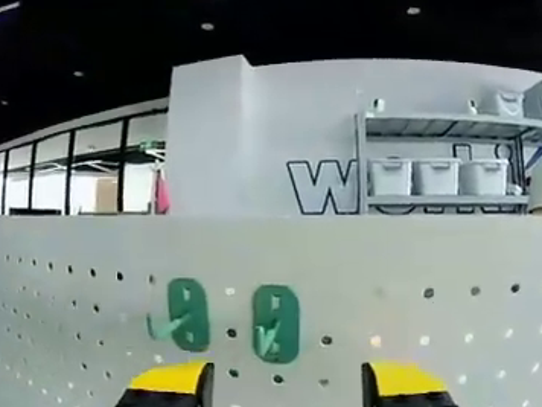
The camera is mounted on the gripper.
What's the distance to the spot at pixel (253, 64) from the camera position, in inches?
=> 114.0 in.
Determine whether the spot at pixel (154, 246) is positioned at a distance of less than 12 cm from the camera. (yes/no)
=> No.
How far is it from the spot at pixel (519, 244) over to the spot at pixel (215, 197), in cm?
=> 254.0 cm.
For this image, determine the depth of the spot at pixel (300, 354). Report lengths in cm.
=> 15.5 cm.
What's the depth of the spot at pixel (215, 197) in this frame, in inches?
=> 102.4 in.
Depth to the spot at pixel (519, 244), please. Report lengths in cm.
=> 13.0 cm.
